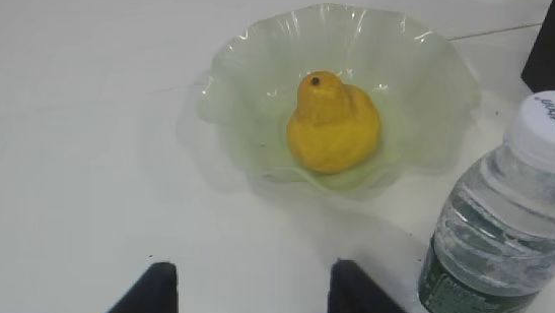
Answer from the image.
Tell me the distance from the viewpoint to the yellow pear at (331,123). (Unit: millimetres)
Around 368 mm

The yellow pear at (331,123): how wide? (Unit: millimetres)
Around 69 mm

